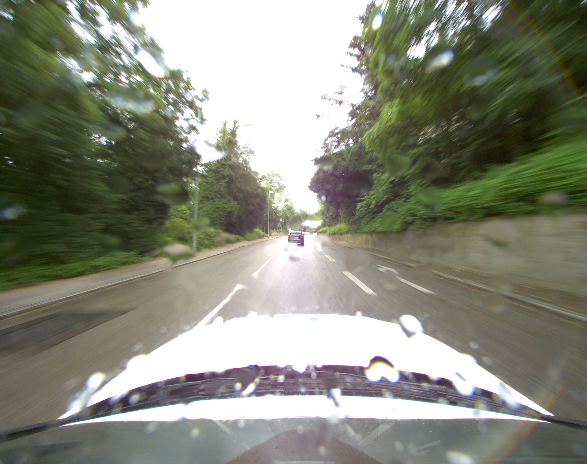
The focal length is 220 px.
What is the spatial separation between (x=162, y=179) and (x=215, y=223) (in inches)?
597

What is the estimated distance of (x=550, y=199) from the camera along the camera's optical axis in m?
5.68

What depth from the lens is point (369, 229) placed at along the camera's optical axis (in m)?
18.8

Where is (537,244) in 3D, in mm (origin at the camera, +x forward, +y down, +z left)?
(5676, 348, -6195)

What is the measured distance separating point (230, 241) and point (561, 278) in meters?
25.6

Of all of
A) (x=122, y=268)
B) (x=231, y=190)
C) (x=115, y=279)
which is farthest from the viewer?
(x=231, y=190)

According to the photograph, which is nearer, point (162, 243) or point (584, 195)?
point (584, 195)

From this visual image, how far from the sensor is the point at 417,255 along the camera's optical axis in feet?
37.4

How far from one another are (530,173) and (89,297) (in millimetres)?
11910

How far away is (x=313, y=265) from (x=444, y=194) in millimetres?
6184

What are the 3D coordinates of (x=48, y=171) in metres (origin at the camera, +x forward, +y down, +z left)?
(6.85, -1.82, 7.75)

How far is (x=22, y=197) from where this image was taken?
6.35m

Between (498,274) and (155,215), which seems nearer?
(498,274)

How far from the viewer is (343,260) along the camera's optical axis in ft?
37.5

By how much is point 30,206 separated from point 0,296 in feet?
8.42

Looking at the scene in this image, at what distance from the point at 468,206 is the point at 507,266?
231 cm

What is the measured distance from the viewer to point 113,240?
35.3ft

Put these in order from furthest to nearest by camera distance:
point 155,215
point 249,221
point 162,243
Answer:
point 249,221 > point 162,243 > point 155,215

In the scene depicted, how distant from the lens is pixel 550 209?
5422 mm

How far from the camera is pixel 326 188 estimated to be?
2186 centimetres

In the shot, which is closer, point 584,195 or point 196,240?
point 584,195

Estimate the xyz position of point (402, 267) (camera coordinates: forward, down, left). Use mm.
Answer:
(9308, 1543, -4460)

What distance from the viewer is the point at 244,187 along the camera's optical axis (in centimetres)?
2933
